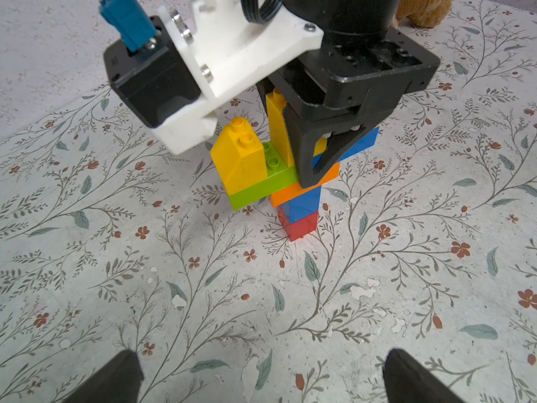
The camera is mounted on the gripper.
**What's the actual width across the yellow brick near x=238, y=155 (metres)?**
0.033 metres

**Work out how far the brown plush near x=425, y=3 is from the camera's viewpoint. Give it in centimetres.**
37.6 centimetres

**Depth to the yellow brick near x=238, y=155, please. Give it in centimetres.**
15.0 centimetres

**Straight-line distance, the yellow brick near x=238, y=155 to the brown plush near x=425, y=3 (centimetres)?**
41.7 centimetres

